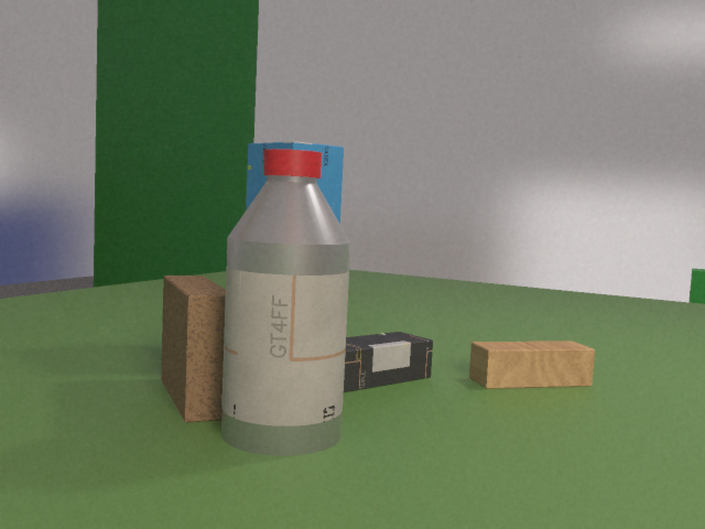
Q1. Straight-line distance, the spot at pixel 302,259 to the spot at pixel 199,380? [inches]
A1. 4.0 in

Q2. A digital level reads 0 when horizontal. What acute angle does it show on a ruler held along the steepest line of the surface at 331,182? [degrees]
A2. 90 degrees

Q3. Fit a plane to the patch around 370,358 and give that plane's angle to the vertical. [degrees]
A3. 0 degrees

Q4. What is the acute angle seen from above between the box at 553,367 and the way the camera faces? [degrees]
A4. 75 degrees

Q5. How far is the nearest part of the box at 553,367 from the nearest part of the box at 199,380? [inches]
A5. 7.3 in

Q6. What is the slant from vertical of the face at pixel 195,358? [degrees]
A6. 0 degrees

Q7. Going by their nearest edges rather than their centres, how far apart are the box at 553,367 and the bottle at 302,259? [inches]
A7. 5.6 in

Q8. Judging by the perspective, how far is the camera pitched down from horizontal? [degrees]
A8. 5 degrees

